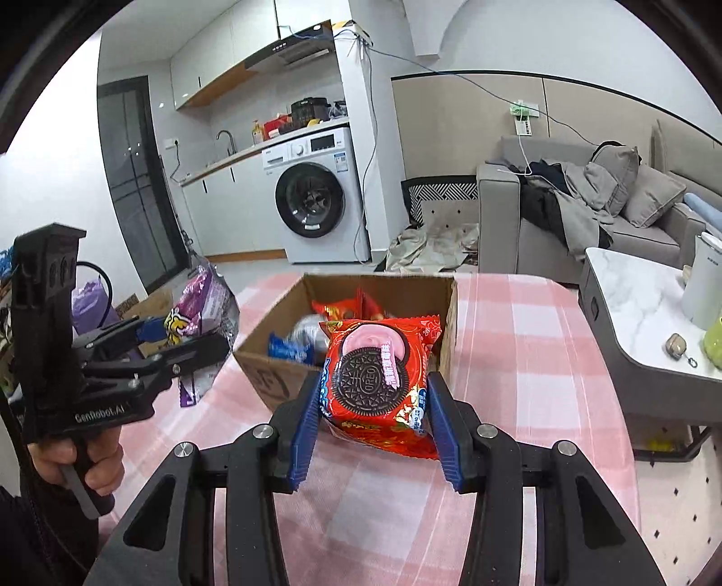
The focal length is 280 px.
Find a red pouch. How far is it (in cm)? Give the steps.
Location: (374, 367)
Edge pixels: (320, 385), (425, 387)
Apparent size = √((425 - 320)² + (387 - 385)²) = 105 px
True size ≈ 4.3 cm
Depth = focal length × true size / apparent size = 280 × 4.3 / 105 = 11.5 cm
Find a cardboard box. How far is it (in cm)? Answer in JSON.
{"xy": [409, 295], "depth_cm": 36.3}
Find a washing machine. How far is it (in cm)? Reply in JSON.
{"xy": [319, 204], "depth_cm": 198.5}
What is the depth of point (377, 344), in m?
0.121
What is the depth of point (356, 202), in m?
1.817
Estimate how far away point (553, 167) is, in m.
1.327
